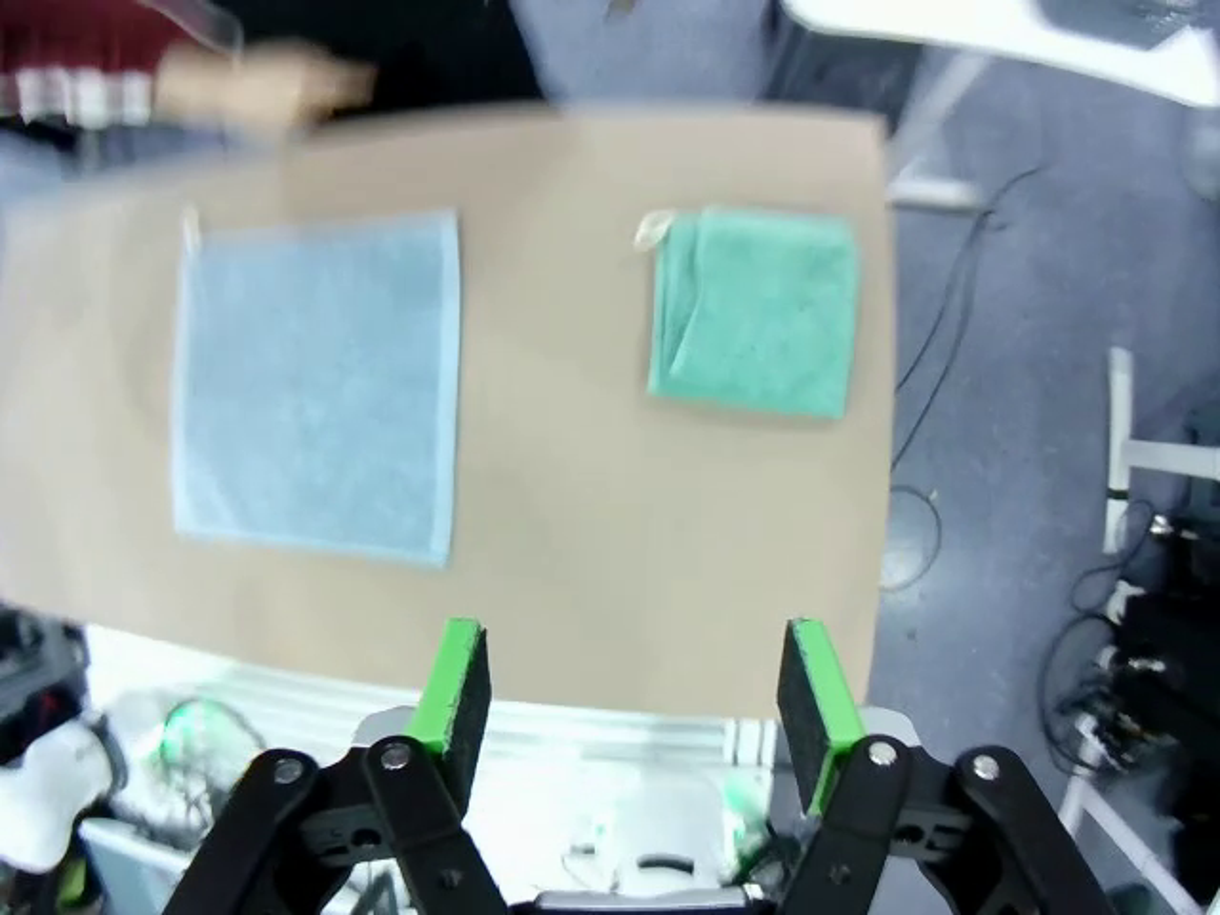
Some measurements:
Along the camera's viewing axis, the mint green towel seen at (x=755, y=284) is 57.8 centimetres out.
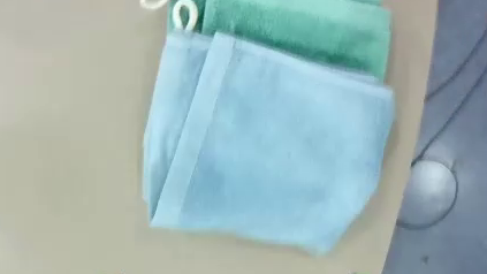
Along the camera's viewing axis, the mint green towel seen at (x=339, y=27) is 29.0 centimetres out.
